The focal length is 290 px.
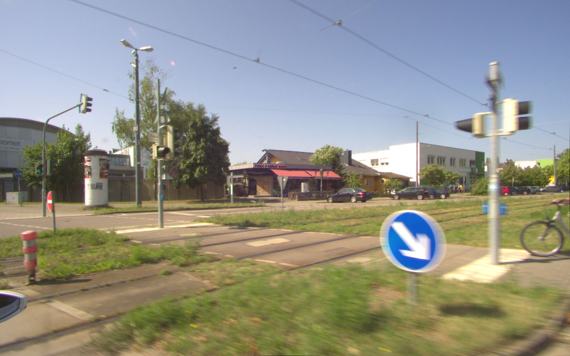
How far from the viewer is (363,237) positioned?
864 centimetres

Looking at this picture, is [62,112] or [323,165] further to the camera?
[323,165]

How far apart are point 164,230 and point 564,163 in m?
104

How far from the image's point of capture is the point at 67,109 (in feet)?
48.3

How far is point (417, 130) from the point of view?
45212mm

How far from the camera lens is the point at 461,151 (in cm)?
6430

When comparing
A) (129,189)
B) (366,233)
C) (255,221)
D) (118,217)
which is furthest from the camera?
(129,189)

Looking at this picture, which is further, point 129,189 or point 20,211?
point 129,189

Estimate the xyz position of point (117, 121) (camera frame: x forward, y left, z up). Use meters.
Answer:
(25.76, 14.83, 5.26)

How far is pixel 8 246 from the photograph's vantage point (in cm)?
704

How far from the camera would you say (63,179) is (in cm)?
2916

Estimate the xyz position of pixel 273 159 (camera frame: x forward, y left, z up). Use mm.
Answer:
(50357, 2042, 4008)

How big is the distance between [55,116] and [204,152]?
1261 centimetres

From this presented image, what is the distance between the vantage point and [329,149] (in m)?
41.7

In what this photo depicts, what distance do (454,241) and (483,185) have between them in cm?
4771

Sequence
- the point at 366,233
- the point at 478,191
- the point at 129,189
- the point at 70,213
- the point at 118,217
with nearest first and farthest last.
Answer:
1. the point at 366,233
2. the point at 118,217
3. the point at 70,213
4. the point at 129,189
5. the point at 478,191

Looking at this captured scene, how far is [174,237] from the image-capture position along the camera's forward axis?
8689mm

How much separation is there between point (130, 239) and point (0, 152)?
3898 cm

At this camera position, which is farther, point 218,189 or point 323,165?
point 323,165

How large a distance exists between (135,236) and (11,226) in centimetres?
652

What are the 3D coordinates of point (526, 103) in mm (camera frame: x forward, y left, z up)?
(5121, -4240, 1346)

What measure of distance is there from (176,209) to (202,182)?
953 cm

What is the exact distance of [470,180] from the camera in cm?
6723
